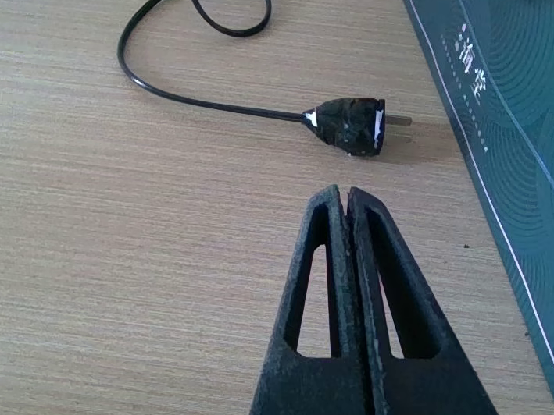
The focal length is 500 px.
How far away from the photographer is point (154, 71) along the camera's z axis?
317 millimetres

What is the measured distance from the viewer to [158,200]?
26.8 cm

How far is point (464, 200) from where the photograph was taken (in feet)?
0.887

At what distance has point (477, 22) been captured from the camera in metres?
0.251

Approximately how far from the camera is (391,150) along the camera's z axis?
287 millimetres

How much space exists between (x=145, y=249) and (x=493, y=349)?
17.4 centimetres

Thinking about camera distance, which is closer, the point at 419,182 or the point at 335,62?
the point at 419,182

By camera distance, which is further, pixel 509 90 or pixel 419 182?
pixel 419 182

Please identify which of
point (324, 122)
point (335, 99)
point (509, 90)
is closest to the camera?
point (509, 90)

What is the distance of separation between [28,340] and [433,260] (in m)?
0.196

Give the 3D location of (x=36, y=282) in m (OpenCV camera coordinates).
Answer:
(-0.114, 0.036, 0.244)

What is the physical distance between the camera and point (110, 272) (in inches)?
9.71

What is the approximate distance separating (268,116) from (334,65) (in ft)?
0.199

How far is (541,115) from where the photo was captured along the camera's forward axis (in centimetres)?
20.7

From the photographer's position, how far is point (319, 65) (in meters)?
0.321

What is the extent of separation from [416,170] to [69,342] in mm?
197

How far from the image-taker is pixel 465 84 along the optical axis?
0.888ft

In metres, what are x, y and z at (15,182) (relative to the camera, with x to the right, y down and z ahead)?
(-0.138, -0.013, 0.274)

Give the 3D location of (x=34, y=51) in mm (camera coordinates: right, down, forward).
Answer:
(-151, -98, 325)

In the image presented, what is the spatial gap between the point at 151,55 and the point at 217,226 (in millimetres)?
133

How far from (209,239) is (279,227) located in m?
0.036

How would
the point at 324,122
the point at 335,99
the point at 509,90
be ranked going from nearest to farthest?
the point at 509,90 → the point at 324,122 → the point at 335,99

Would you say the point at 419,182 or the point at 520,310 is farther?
the point at 419,182
